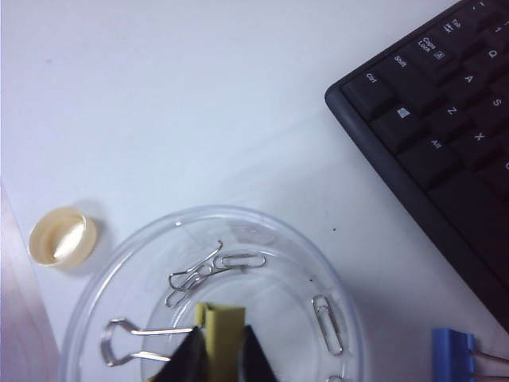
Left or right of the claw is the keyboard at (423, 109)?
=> right
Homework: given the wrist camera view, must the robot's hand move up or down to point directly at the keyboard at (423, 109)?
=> up
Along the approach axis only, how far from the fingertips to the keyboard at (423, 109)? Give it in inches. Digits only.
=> 5
